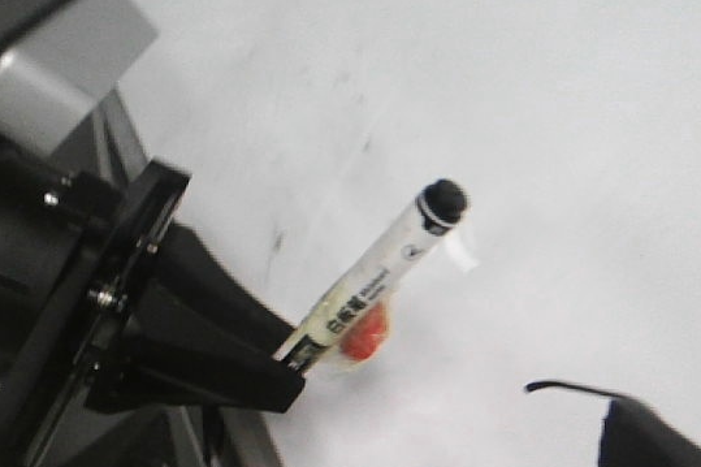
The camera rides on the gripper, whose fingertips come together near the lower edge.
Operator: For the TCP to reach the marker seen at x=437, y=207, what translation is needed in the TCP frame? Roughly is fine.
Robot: right by 1cm; up by 2cm; forward by 8cm
